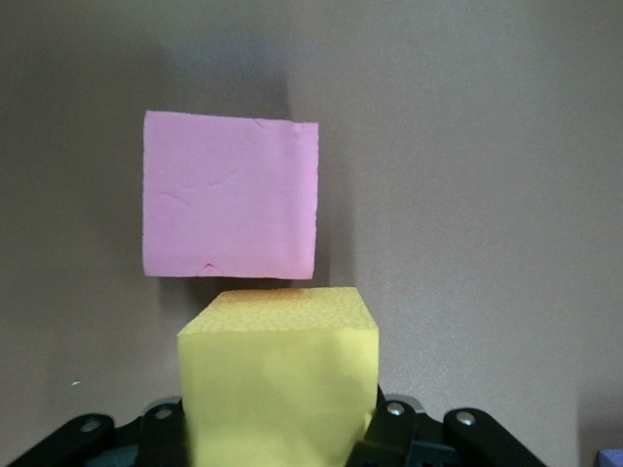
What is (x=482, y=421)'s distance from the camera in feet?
0.342

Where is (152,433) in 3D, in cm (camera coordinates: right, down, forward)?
(-4.4, 5.4, 10.2)

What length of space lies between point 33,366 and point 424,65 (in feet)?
0.871

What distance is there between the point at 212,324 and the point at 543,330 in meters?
0.183

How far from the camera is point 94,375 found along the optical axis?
0.204 m

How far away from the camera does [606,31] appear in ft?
0.643

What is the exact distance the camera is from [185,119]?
138 mm

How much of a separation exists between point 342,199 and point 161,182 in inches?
3.70

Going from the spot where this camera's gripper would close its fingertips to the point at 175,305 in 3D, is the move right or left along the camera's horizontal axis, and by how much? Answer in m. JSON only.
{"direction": "left", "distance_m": 0.064}

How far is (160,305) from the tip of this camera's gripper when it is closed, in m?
0.085

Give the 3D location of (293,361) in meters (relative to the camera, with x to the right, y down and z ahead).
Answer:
(-0.006, 0.036, 0.108)

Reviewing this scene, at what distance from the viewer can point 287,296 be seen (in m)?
0.151

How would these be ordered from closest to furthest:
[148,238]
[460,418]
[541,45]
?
[460,418]
[148,238]
[541,45]

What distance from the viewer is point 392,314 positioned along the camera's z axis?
204mm

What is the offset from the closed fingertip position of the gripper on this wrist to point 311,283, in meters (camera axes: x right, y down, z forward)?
(0.010, -0.034, 0.039)

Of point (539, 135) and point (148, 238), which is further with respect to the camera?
point (539, 135)

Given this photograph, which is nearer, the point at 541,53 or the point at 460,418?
the point at 460,418

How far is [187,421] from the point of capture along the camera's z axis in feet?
0.360

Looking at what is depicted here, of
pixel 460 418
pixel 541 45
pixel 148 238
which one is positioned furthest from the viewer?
pixel 541 45

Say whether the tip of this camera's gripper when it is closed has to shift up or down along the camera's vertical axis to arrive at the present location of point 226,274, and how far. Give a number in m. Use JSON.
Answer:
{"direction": "up", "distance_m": 0.045}

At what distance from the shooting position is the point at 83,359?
0.204 meters

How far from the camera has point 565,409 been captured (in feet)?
0.682

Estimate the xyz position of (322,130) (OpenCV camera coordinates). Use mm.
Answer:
(5, -55, 198)

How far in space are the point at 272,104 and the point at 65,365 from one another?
18.0 cm

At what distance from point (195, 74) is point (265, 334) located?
151mm

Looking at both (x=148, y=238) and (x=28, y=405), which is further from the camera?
(x=28, y=405)

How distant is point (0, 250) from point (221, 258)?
14.6cm
